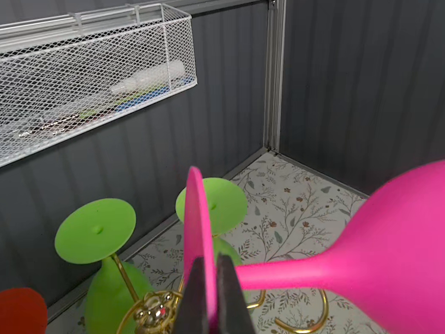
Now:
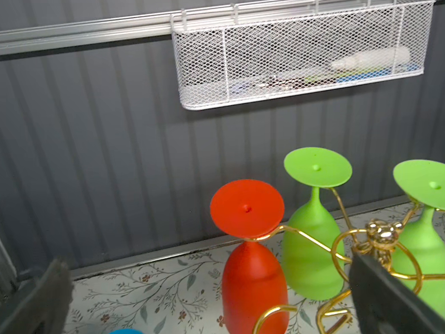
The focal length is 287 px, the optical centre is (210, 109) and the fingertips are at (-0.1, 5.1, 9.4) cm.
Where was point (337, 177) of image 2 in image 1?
[120, 234]
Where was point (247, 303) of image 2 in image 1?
out of view
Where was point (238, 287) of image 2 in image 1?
out of view
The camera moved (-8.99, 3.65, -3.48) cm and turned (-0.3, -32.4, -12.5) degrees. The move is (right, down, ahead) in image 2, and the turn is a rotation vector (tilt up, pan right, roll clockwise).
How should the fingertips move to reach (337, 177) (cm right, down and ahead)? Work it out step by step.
Match in image 1: (120, 234)
Lens distortion: small
Without the rotation = (120, 234) rotated by (0.3, 32.4, 12.5) degrees = (261, 224)
Shift in x = 261 - 337 = -76 px
Pixels from centre = 261 - 210 = 51 px
Depth = (focal length × move right - pixels from centre × move ahead) / shift = (287 × (-8.99) - 51 × (-3.48)) / (-76) = (-2580.13 - (-177.48)) / (-76) = -2402.65 / (-76) = 31.6 cm
Right of the camera ≈ 14.0 cm
Down from the camera ≈ 7.0 cm
Offset = (right, down, depth) - fingertips = (14.0, 7.0, 31.6) - (-0.1, 5.1, 9.4) = (14.1, 1.9, 22.2) cm
Would closing now pinch that exact spot? no
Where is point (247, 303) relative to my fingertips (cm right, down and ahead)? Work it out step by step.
Match in image 1: out of view, so can't triangulate
Depth by eye ≈ 31.3 cm
Right of the camera ≈ 4.0 cm
Down from the camera ≈ 19.9 cm
Offset = (right, down, depth) - fingertips = (4.0, 19.9, 31.3) - (-0.1, 5.1, 9.4) = (4.1, 14.8, 21.9) cm
Would closing now pinch that exact spot? no
